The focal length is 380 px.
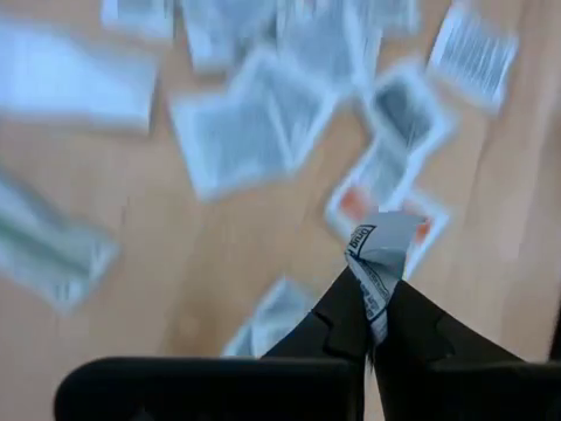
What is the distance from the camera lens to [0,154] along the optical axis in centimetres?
16.5

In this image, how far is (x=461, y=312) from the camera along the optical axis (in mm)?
211

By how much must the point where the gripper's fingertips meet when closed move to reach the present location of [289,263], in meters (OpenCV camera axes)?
(-0.016, 0.006, 0.083)

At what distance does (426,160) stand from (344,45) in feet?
0.259

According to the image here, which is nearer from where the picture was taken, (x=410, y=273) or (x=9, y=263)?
(x=9, y=263)

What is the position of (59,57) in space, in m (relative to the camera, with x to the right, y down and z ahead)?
(-0.095, -0.066, 0.172)

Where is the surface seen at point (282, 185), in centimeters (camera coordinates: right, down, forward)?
(0.1, -1.3, 19.2)

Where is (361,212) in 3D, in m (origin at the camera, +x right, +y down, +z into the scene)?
(0.044, 0.001, 0.201)

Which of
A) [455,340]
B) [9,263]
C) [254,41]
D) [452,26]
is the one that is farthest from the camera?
[452,26]

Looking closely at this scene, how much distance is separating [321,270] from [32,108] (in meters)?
0.148

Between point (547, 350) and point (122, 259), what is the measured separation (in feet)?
0.839

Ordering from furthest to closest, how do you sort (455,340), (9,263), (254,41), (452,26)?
(452,26) → (254,41) → (9,263) → (455,340)

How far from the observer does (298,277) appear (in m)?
0.191

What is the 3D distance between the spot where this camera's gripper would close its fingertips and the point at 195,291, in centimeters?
9.5

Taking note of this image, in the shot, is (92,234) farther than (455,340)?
Yes

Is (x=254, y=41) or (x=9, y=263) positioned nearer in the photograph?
(x=9, y=263)

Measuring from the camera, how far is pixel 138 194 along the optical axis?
0.580ft

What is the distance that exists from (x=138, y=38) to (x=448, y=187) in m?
0.179

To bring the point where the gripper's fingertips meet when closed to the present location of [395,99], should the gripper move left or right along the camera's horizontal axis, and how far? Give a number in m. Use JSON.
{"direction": "right", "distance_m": 0.045}

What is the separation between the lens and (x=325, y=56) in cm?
20.0

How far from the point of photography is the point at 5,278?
0.534 feet

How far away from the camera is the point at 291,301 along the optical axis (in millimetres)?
189

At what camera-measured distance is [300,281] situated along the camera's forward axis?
0.625 ft

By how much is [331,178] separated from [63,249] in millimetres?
127

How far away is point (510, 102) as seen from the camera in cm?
22.9

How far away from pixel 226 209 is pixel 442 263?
0.126 metres

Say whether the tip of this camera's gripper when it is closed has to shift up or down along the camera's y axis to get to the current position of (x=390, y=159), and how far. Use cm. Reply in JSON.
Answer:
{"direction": "up", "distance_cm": 4.9}
